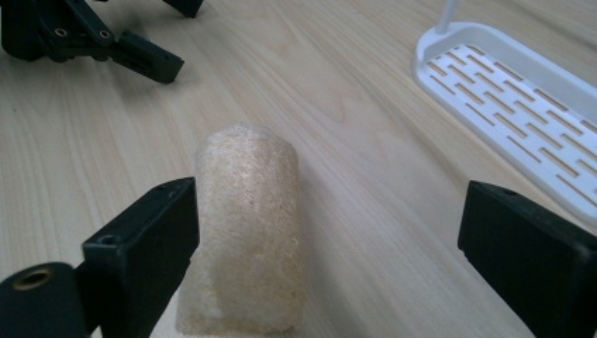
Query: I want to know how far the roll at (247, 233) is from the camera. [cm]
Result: 11.3
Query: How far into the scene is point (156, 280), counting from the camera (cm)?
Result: 6.7
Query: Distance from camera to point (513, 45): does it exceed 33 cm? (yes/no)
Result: no
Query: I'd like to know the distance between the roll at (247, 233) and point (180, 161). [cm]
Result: 9.8
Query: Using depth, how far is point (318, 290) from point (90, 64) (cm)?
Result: 25.1
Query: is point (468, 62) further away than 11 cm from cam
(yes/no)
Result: yes
